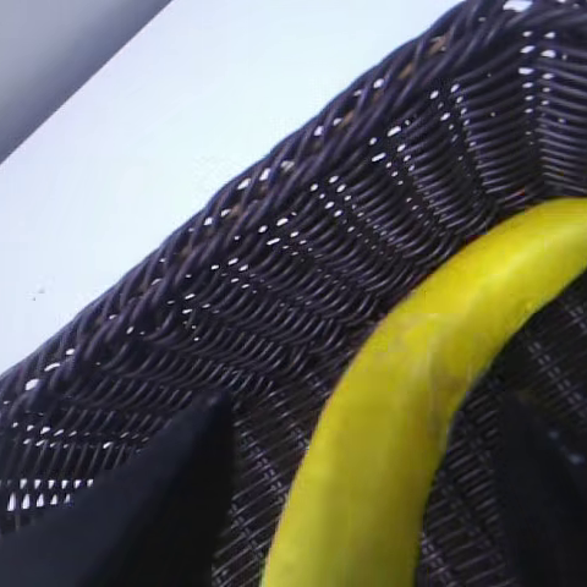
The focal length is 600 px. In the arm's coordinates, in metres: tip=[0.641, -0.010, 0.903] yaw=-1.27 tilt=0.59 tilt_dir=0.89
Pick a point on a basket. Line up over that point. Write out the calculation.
Basket: pixel (521, 104)
Going straight down, the gripper lands at: (480, 392)
Offset right in the picture ≈ 0.023 m
Offset up in the picture ≈ 0.109 m
Picture right, in the arm's axes = (cos(yaw), sin(yaw)) = (cos(-1.27), sin(-1.27)) = (0.296, -0.955)
Picture up, in the arm's axes = (-sin(yaw), cos(yaw)) = (0.955, 0.296)
Move = offset right × picture right + offset up × picture up = 0.023 × (0.296, -0.955) + 0.109 × (0.955, 0.296) = (0.111, 0.010) m
New position = tip + move = (0.641, -0.010) + (0.111, 0.010) = (0.752, 0.000) m
Length of the move = √(0.111² + 0.010²) = 0.111 m
Lined up already (within 0.02 m)? 0.111 ≥ 0.02, so no
